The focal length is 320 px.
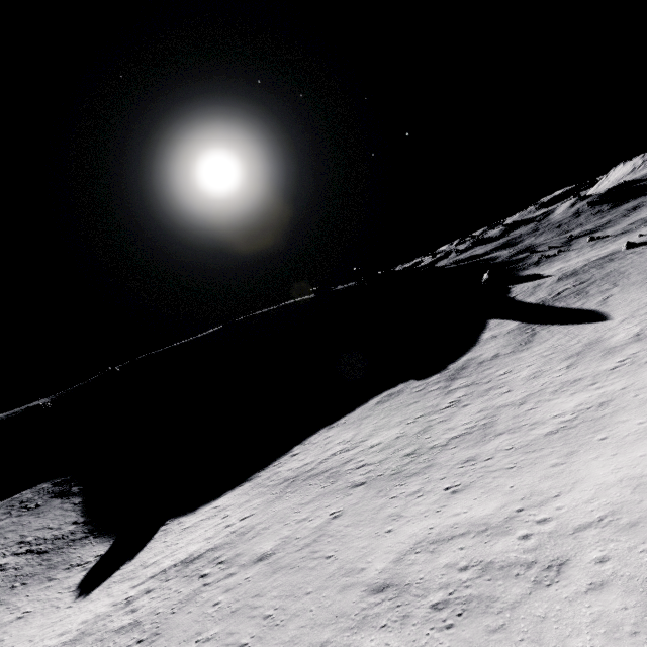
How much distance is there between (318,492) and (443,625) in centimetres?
1337

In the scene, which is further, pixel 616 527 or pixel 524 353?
pixel 524 353

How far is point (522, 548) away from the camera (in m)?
10.4

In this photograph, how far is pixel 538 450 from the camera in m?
15.4

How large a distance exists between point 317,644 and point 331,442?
69.2 feet

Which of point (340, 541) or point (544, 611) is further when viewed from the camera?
point (340, 541)

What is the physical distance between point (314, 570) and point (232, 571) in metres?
5.93

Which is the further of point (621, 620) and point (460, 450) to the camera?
point (460, 450)

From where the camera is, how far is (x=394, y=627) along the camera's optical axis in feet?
31.9

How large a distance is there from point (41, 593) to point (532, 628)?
116ft

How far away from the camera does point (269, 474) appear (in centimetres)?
3144

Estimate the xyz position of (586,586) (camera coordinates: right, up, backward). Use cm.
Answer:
(673, -673, -827)

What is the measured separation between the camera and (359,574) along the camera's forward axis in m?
12.5

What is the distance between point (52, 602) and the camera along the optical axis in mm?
23938

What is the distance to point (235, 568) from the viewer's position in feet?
56.3

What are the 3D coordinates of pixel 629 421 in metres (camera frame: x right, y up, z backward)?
(13.47, -4.30, -14.25)

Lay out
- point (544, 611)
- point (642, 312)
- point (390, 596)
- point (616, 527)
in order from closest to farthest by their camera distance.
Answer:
point (544, 611), point (616, 527), point (390, 596), point (642, 312)

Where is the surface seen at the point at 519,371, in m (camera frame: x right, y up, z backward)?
(16.78, -4.12, -27.75)

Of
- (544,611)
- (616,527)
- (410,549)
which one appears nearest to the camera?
(544,611)

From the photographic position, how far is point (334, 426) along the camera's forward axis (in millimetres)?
35625

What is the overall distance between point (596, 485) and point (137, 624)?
21706mm

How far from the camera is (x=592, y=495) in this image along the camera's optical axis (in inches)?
436

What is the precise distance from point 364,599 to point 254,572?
7228 millimetres
